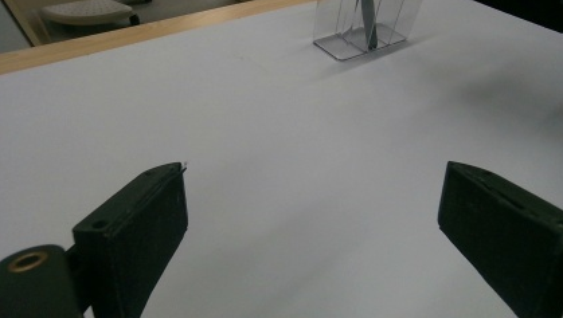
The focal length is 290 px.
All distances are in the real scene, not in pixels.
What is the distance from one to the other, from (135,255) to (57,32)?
2026 mm

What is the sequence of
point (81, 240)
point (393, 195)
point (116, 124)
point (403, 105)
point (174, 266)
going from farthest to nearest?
point (403, 105), point (116, 124), point (393, 195), point (174, 266), point (81, 240)

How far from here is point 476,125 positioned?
11.27 inches

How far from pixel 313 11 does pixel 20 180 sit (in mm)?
414

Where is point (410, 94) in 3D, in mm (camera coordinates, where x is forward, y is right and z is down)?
(315, 140, -70)

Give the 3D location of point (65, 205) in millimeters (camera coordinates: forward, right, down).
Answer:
(210, -156, 34)

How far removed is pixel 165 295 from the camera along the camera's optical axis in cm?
17.3

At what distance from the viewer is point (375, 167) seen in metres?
0.246

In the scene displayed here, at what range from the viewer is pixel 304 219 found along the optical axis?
21.1 centimetres

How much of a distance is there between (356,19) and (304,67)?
0.076m

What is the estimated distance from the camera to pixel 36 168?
23.1 centimetres

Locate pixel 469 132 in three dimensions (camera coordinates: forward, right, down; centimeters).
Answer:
(27.9, 18.2, -2.6)

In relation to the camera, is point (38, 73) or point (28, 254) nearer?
point (28, 254)

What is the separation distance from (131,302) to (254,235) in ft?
0.446

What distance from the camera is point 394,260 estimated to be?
193 millimetres

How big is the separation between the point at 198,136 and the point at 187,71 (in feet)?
0.350

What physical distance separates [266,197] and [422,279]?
118 mm

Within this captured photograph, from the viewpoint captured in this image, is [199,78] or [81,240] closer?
[81,240]

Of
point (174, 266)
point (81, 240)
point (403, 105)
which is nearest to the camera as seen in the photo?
point (81, 240)

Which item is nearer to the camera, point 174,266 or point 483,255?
point 483,255

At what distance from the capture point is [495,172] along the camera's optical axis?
0.247 m

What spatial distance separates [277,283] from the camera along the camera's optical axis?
0.180 m

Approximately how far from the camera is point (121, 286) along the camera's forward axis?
6.4 cm
